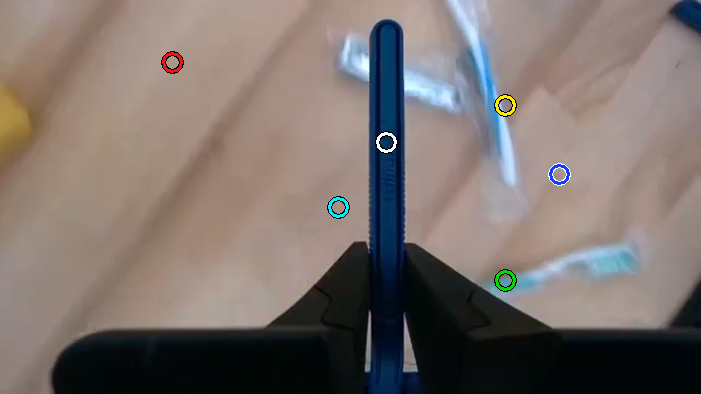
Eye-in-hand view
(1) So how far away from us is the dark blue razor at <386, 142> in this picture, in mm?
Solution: 96mm
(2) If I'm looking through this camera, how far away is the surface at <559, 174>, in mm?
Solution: 236mm
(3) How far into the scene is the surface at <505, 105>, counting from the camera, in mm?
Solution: 223mm
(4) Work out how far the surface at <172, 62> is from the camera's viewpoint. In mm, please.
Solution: 188mm
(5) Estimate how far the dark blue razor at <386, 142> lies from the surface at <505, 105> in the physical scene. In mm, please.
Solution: 161mm
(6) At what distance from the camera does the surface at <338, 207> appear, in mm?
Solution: 213mm
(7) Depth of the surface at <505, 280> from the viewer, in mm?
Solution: 239mm
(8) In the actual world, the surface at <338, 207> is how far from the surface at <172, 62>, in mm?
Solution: 120mm
